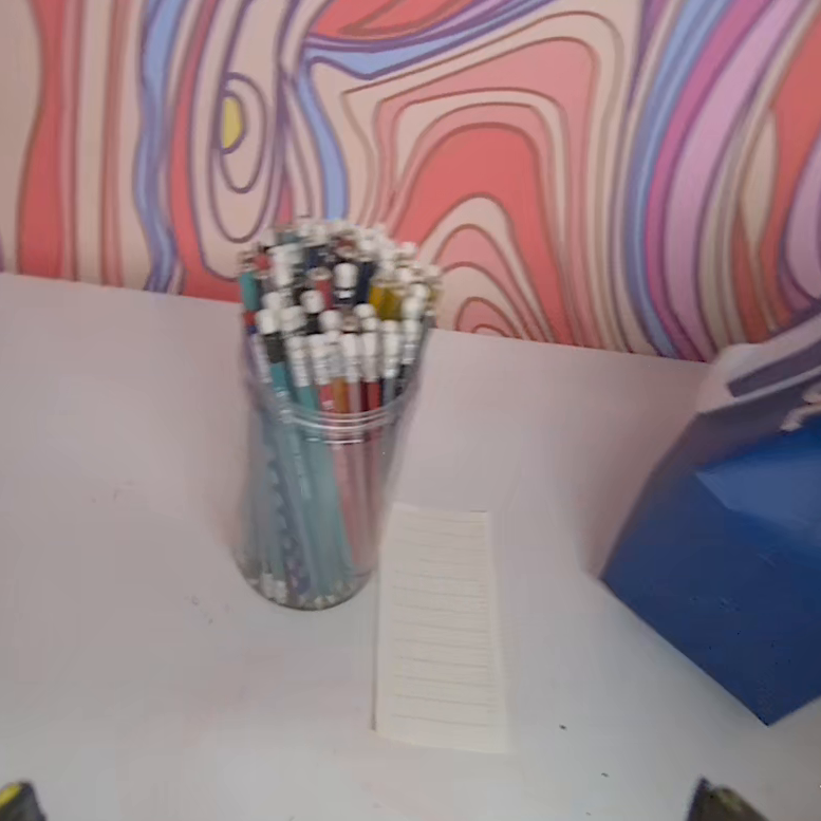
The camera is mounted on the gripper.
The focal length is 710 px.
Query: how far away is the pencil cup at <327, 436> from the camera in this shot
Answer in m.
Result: Around 0.296 meters
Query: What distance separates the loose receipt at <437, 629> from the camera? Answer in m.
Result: Around 0.400 meters
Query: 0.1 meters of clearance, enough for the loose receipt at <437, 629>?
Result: Yes
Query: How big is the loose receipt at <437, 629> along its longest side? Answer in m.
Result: Around 0.136 meters
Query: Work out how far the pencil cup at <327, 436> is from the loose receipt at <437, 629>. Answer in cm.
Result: Around 15.8 centimeters
